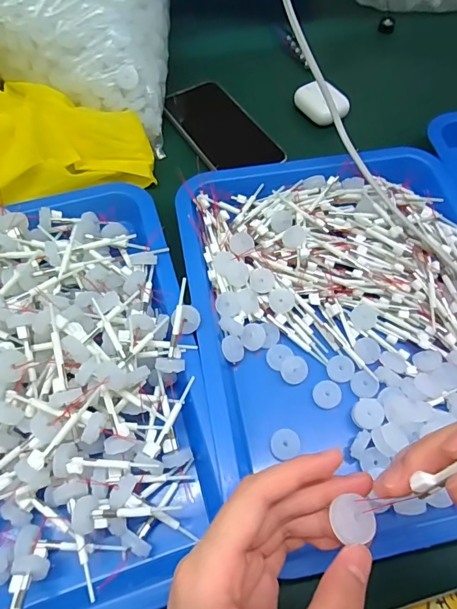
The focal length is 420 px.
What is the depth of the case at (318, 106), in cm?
47.7
